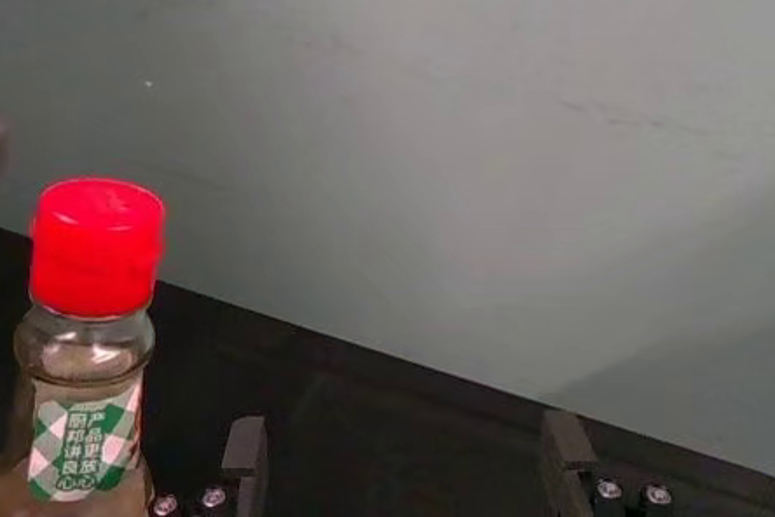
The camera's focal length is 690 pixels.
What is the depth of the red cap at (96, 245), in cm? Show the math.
True size ≈ 3.5 cm
Opposite edges: (94, 317), (99, 179)
Apparent size = √((99 - 94)² + (317 - 179)²) = 138 px
Distance from the camera = focal length · true size / apparent size = 690 · 3.5 / 138 = 17.5 cm
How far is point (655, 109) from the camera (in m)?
0.680
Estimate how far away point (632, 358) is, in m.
0.764
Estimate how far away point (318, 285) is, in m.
0.800
